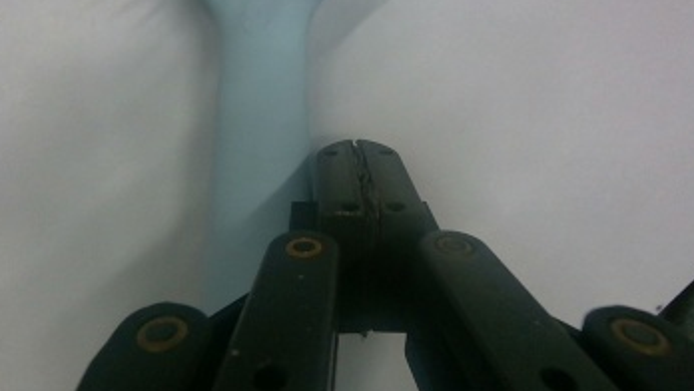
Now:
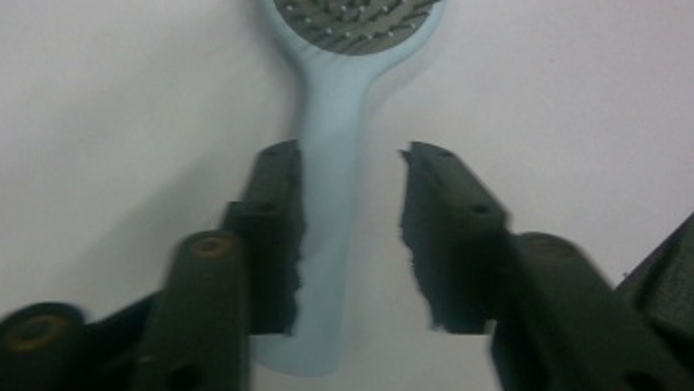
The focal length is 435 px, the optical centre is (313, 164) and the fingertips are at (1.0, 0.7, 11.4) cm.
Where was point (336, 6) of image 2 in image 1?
out of view
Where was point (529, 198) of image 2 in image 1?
[522, 193]
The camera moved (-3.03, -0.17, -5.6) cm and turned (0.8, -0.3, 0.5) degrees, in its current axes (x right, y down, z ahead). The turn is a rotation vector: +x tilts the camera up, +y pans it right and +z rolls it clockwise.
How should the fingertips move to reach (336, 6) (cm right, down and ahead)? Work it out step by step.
Same point in image 1: out of view, so can't triangulate
Depth by eye ~ 15.2 cm
Right of the camera = (x - centre x) * depth / focal length = (336 - 313) * 15.2 / 435 = 0.8 cm
Down from the camera = (y - centre y) * depth / focal length = (6 - 164) * 15.2 / 435 = -5.5 cm
Offset = (right, down, depth) - fingertips = (0.8, -5.5, 15.2) - (1.0, 0.7, 11.4) = (-0.2, -6.2, 3.8) cm
Between the fingers? no
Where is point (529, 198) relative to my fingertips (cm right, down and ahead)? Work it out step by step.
Same point in image 1: (522, 193)
Lens distortion: small
With the camera's turn undone = (522, 193) rotated by (-0.8, 0.3, -0.5) degrees = (525, 197)
Disparity in x = 525 - 529 = -4 px, too small to triangulate
Depth by eye ~ 17.6 cm
Right of the camera = (x - centre x) * depth / focal length = (529 - 313) * 17.6 / 435 = 8.7 cm
Down from the camera = (y - centre y) * depth / focal length = (198 - 164) * 17.6 / 435 = 1.4 cm
Offset = (right, down, depth) - fingertips = (8.7, 1.4, 17.6) - (1.0, 0.7, 11.4) = (7.7, 0.7, 6.2) cm
Between the fingers? no
